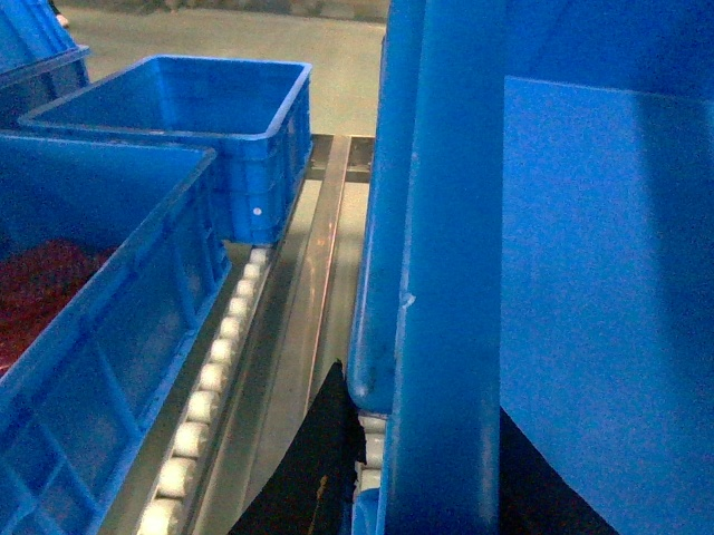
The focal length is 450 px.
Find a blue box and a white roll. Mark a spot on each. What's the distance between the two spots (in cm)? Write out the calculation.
Blue box: pixel (30, 86), depth ≈ 75.0 cm
White roll: pixel (176, 473), depth ≈ 38.6 cm
Offset across the image ≈ 63.0 cm
Depth offset = 75.0 − 38.6 = 36.4 cm
Distance = √(offset across the image² + depth offset²) = √(63.0² + 36.4²) = 72.8 cm
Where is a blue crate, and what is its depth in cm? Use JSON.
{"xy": [83, 396], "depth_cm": 31.0}
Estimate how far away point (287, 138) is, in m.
0.64
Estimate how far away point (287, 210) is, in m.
0.68
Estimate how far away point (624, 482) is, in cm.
19.4
